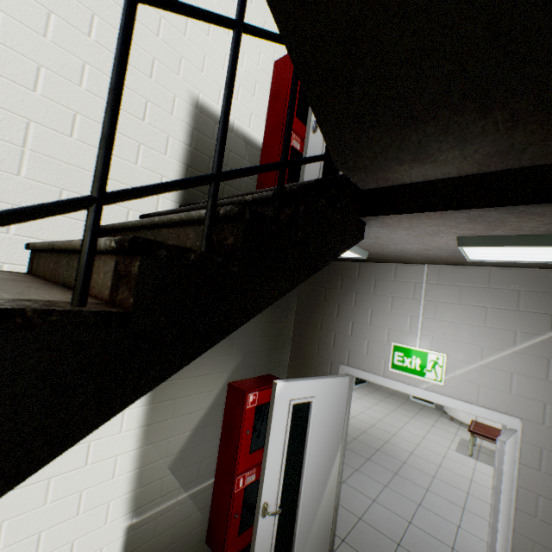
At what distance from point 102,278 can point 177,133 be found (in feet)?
6.24

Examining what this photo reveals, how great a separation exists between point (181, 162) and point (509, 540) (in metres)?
3.90

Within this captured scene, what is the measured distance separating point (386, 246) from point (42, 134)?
7.77 ft

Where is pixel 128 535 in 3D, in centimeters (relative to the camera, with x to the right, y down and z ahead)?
(-116, 205, 219)

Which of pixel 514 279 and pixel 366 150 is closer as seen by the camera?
pixel 366 150

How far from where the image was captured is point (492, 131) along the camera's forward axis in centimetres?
90

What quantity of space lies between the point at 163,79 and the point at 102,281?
6.84ft

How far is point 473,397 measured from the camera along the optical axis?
2346 millimetres

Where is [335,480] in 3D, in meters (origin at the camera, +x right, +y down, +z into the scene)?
(0.63, 2.18, 2.94)

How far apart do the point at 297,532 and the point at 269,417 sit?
123 cm

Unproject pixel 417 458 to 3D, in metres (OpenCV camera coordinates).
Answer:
(2.78, 3.60, 5.45)

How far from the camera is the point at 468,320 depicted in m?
2.43

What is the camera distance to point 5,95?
4.95 feet

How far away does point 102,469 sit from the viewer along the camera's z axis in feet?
6.58

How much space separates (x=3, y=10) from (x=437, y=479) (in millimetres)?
7402

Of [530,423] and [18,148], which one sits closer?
[18,148]

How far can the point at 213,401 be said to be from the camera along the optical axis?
107 inches

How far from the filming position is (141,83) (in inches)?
79.7

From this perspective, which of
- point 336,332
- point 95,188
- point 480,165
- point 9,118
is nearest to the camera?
point 95,188

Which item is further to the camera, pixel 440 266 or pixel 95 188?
pixel 440 266

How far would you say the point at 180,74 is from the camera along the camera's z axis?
2.25 metres

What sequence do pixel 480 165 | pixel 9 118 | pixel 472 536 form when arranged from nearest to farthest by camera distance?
1. pixel 480 165
2. pixel 9 118
3. pixel 472 536

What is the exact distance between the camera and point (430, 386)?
2553 mm
